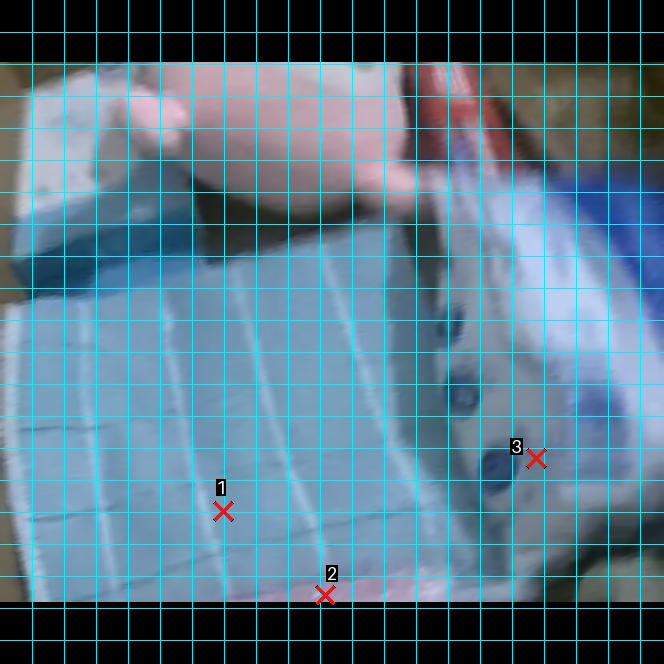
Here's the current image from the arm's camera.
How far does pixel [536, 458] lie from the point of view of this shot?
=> 20.4 centimetres
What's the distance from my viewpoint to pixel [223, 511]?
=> 20.9 centimetres
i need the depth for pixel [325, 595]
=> 19.4 centimetres
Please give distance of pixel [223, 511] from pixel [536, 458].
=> 8.7 centimetres
